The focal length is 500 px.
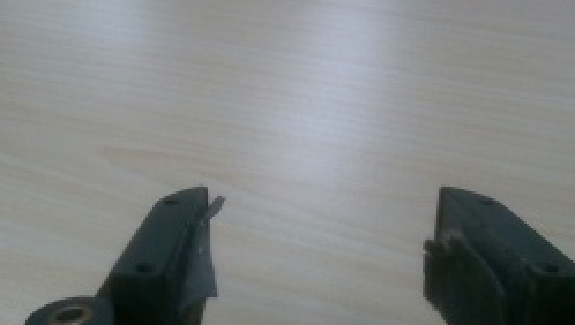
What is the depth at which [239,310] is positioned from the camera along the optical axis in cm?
15.9

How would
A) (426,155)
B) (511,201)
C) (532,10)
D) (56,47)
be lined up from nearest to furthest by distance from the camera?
1. (511,201)
2. (426,155)
3. (56,47)
4. (532,10)

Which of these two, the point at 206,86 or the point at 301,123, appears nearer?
the point at 301,123

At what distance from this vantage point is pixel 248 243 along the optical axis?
18.2 centimetres

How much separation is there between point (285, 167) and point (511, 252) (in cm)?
14.7

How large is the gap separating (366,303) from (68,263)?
10.3cm

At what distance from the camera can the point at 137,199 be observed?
0.197 m

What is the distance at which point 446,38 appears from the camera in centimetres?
34.2

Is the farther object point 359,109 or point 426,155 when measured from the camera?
point 359,109

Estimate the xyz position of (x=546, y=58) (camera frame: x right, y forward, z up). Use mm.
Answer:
(163, 323, 65)

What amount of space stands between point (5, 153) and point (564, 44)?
13.44 inches

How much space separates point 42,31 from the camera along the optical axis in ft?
1.042

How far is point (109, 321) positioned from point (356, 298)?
11.5cm

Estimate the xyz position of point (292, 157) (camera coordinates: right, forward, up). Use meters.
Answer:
(0.002, 0.225, 0.002)

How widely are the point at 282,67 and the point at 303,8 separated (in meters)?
0.099

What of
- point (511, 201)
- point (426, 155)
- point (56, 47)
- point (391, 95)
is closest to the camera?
point (511, 201)

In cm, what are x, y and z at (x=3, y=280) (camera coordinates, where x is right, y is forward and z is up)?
(-9.5, 16.2, -3.9)

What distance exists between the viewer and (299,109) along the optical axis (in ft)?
0.847

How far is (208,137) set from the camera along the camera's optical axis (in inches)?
9.20

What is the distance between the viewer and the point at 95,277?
0.541ft

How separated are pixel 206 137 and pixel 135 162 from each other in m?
0.036

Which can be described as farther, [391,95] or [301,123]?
[391,95]

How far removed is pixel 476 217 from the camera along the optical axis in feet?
0.290
